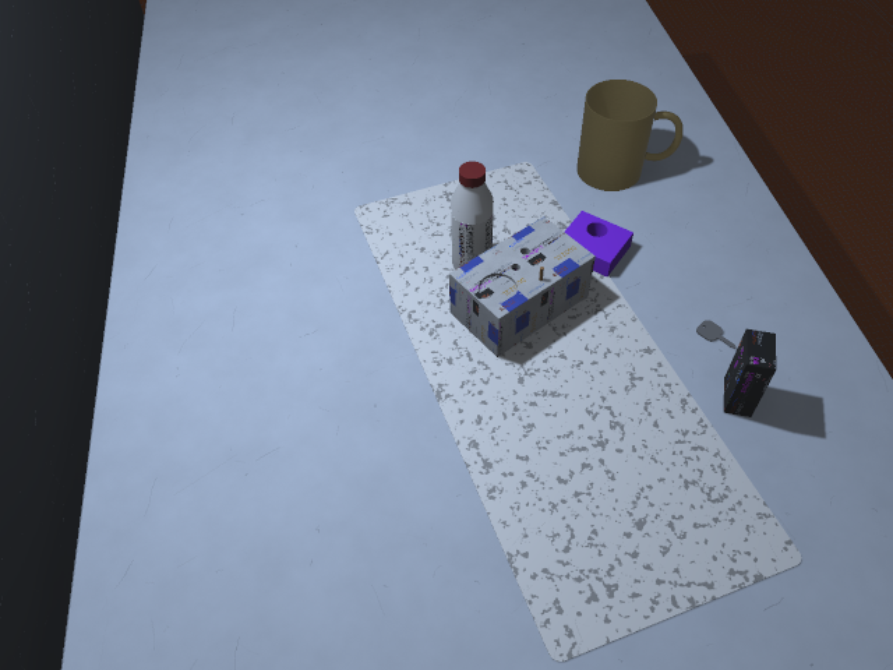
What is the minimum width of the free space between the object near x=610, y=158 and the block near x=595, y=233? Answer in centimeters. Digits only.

8

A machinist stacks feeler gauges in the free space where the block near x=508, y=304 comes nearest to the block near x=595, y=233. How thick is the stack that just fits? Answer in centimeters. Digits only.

2

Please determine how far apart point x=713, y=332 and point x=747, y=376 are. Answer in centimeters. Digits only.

13

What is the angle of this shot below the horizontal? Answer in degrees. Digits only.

52

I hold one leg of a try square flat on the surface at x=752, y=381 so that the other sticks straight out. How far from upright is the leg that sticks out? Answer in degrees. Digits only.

90

